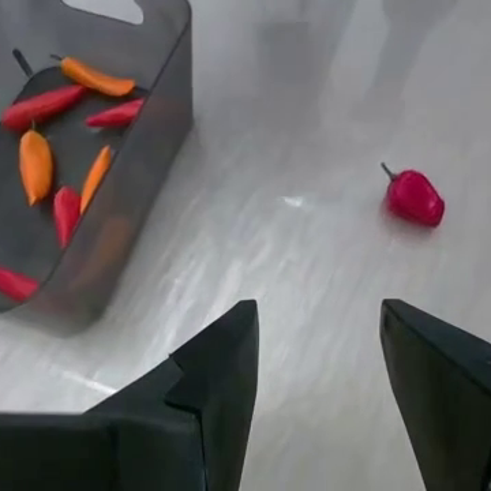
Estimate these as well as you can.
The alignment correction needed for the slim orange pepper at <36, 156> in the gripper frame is 16 cm to the left and 2 cm up.
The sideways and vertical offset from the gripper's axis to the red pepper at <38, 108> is 17 cm to the left and 4 cm up.
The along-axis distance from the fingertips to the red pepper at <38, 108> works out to 21 cm.
